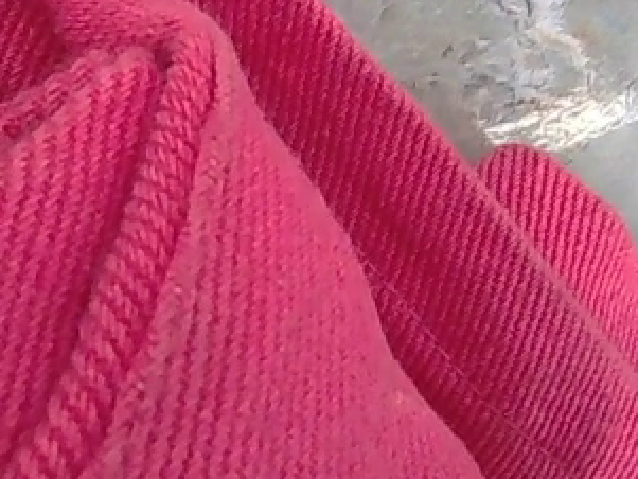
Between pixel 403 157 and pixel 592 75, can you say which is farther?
pixel 592 75

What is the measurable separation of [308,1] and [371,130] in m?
0.017

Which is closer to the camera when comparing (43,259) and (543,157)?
(43,259)

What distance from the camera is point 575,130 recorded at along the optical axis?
0.125 meters

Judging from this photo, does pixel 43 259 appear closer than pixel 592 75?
Yes

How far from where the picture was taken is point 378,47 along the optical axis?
0.369 ft

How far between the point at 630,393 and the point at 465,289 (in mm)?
27

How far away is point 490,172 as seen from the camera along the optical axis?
0.119m

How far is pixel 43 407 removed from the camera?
6.0cm

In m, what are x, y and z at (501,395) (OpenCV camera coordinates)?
(0.023, 0.020, 0.111)

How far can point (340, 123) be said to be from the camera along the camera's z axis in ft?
0.331

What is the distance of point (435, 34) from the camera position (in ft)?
0.374

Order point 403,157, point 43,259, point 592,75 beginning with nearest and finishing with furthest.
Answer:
1. point 43,259
2. point 403,157
3. point 592,75

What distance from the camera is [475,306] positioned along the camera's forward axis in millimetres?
106

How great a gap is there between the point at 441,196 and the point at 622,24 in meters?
0.041

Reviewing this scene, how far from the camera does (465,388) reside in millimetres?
111

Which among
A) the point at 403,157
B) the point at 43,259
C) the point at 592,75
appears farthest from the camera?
the point at 592,75

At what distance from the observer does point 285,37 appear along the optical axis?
0.097 meters

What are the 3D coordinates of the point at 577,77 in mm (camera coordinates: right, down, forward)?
(36, -23, 122)

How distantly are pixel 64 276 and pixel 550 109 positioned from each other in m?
0.081

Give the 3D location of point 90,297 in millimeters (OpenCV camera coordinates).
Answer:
(-18, 5, 65)

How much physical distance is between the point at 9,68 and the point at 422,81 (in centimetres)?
5.6

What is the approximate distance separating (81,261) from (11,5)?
32 mm
